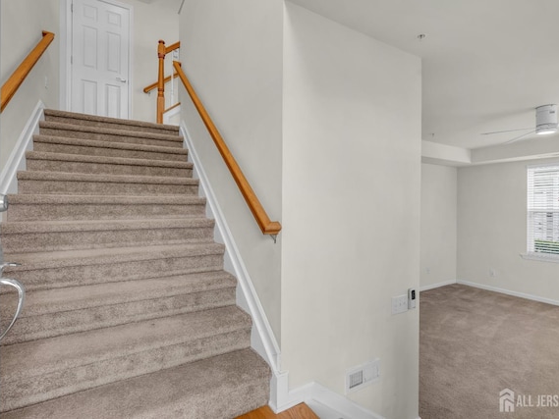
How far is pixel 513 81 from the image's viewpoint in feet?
8.02

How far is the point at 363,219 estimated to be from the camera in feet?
6.21

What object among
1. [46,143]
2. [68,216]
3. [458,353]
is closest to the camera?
[68,216]

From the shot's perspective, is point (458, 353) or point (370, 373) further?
point (458, 353)

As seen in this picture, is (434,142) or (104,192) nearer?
(104,192)

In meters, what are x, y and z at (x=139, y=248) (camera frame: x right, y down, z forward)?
(-0.94, 0.27, 2.15)

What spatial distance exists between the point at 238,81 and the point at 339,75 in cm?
70

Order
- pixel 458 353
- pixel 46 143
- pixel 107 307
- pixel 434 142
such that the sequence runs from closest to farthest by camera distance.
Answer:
pixel 107 307 < pixel 46 143 < pixel 458 353 < pixel 434 142

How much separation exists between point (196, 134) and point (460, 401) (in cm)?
328

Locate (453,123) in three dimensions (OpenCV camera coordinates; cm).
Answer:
(213, -106, 375)

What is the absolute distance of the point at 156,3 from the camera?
473 cm

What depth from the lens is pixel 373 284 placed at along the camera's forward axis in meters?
1.95

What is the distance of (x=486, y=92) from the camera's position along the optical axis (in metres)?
2.71

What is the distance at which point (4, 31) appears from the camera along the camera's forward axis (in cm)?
211

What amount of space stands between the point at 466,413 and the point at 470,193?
4565mm

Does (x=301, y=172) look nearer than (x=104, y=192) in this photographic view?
Yes

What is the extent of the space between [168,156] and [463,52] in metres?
2.56

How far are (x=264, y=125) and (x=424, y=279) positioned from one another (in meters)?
5.09

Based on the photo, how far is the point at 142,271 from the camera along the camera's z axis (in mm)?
1987

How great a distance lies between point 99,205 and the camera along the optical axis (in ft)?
7.37

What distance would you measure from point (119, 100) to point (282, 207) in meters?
3.98

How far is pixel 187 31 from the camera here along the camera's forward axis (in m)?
3.25

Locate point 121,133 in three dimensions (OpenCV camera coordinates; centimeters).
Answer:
(-148, -71, 297)
